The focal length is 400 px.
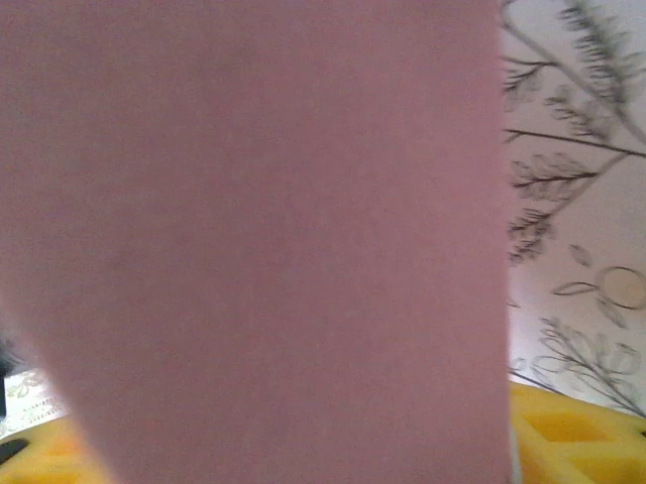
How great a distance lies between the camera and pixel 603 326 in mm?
82

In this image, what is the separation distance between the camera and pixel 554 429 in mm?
72

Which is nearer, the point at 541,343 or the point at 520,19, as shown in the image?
the point at 520,19

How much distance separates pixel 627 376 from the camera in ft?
0.27

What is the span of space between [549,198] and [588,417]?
0.04m

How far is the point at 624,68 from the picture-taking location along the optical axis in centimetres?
6.5

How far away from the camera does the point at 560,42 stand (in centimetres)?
7.1

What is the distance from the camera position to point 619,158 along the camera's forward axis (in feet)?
0.23

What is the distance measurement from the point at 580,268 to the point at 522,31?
49 millimetres

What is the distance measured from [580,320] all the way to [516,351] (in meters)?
0.02

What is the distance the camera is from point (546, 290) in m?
0.09

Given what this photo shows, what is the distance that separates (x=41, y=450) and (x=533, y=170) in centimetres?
10.3

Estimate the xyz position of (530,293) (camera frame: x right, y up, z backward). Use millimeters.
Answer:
(49, -13, -94)

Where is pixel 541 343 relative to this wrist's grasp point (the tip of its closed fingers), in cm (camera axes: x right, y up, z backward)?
(5.2, 1.1, -0.3)

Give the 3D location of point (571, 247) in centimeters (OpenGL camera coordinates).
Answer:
(5.2, -0.1, -8.2)

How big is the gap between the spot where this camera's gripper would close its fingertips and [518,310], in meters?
0.05

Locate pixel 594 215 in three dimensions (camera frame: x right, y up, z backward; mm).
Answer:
(52, 5, -76)

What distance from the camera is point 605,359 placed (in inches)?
3.29

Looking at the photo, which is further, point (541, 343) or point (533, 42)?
point (541, 343)

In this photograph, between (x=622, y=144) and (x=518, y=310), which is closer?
(x=622, y=144)

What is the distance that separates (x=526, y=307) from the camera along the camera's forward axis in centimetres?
9.7

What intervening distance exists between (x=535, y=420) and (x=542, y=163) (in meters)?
0.05

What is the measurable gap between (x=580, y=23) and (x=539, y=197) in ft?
0.11
